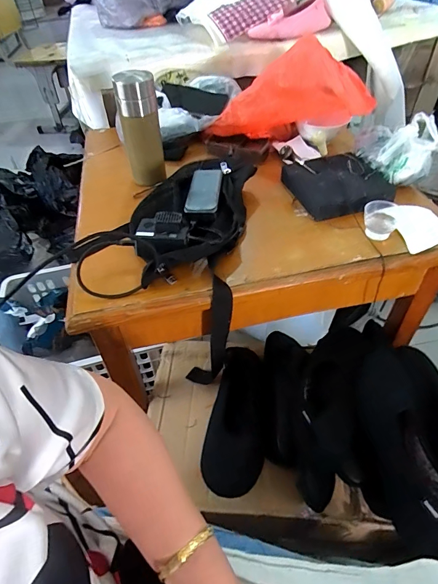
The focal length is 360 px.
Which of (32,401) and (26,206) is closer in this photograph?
(32,401)

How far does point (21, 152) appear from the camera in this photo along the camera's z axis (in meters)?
1.96

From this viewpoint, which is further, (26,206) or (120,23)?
(26,206)

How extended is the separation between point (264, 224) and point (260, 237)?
35mm

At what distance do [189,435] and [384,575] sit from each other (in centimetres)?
33.9

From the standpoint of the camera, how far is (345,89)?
0.66 meters

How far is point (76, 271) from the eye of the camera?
52.8 cm

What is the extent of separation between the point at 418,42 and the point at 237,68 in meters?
0.51

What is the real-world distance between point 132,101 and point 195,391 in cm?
53.4

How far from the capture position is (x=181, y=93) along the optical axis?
0.82 m

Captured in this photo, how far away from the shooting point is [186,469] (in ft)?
2.08

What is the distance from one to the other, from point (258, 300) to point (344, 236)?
17.9cm

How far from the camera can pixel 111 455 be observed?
34.8 cm

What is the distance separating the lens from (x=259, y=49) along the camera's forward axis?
853 mm

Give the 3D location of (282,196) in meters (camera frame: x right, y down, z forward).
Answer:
(0.115, -0.177, 0.656)

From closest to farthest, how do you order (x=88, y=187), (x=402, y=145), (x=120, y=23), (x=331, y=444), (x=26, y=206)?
(x=331, y=444) < (x=402, y=145) < (x=88, y=187) < (x=120, y=23) < (x=26, y=206)

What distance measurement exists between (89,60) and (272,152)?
1.587ft

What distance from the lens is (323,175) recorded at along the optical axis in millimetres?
645

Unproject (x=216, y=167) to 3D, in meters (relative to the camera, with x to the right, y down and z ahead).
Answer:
(-0.005, -0.224, 0.637)

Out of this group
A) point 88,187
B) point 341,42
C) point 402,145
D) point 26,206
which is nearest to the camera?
point 402,145

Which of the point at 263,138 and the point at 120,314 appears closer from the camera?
the point at 120,314

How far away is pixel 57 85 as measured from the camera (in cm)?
216.7

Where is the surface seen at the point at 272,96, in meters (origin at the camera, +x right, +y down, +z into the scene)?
(0.106, -0.390, 0.703)
